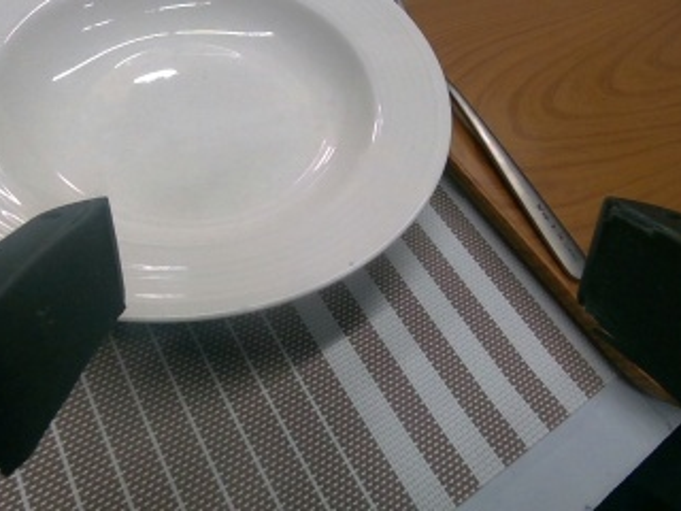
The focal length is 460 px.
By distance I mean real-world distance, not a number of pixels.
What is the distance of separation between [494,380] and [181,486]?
11.5 cm

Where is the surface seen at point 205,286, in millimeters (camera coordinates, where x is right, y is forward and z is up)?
(-42, 141, -9)

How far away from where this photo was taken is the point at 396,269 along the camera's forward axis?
0.627 ft

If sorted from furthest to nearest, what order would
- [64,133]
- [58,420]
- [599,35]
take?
[599,35] → [64,133] → [58,420]

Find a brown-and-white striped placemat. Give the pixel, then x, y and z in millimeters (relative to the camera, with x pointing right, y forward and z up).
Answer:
(347, 405), at (2, 161, -52)

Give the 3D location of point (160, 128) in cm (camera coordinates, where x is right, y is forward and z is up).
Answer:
(-7.8, 19.8, 5.5)

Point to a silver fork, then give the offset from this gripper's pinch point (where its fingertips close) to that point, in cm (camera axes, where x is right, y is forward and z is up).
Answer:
(520,192), offset (8.2, 10.6, 2.4)

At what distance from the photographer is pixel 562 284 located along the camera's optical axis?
0.619 ft

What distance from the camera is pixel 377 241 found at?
0.158 meters

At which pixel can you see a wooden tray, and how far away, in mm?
[616,86], 269 mm

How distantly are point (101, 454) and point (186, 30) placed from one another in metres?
0.192

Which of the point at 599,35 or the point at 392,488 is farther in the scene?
the point at 599,35

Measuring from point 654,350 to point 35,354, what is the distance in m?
0.095

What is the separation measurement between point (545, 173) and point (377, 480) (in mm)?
162

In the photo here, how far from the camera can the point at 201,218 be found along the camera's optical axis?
18.1 centimetres

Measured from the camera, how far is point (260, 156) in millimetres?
200

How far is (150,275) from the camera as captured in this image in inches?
5.53

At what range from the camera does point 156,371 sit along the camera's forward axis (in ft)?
0.512

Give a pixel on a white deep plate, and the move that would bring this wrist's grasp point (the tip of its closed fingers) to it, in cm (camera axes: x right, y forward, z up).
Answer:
[179,137], offset (-7.0, 9.0, 4.7)

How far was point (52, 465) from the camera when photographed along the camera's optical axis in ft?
0.451

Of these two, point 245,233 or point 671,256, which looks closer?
point 671,256
